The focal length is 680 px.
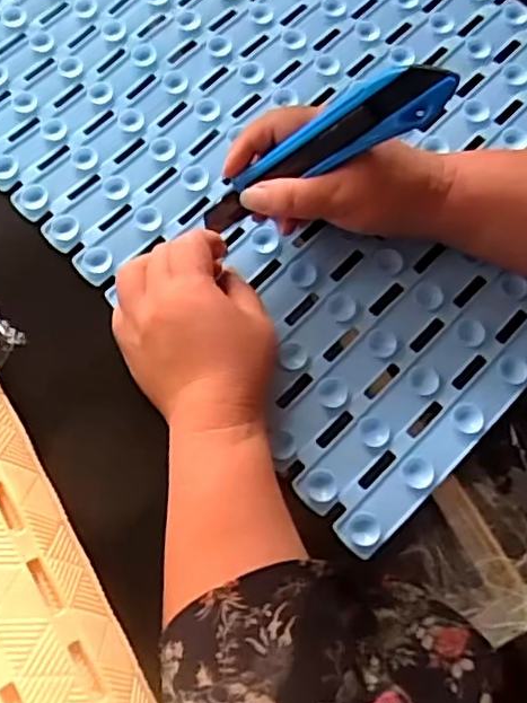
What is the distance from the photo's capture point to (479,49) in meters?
0.578

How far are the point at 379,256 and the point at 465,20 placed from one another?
0.254 metres

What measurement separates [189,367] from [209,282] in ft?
0.173

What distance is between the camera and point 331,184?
16.75 inches

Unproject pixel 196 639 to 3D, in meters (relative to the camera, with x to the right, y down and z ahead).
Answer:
(-0.035, 0.147, 0.352)

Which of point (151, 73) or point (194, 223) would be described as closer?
point (194, 223)

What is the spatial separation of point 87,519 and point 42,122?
1.059 feet

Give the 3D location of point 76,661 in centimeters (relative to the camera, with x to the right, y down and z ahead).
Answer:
(-9.4, 15.4, 33.6)

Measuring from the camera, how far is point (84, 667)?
338 millimetres

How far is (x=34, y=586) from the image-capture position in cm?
34.4

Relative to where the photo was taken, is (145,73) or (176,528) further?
(145,73)

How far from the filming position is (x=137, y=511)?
1.754 feet

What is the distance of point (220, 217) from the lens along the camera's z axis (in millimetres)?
475

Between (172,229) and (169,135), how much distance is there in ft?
0.289

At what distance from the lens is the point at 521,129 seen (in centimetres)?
54.3

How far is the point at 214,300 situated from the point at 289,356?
9.0 centimetres

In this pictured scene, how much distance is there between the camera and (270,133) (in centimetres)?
44.0

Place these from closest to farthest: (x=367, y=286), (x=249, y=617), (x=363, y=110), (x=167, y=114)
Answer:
(x=249, y=617)
(x=363, y=110)
(x=367, y=286)
(x=167, y=114)

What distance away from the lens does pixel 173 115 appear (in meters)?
0.548

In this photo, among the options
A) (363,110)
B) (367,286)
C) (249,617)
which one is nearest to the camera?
(249,617)

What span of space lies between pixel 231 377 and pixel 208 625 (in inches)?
5.29

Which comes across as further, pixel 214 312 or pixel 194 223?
pixel 194 223

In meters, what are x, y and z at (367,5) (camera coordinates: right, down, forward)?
(0.091, -0.311, 0.608)
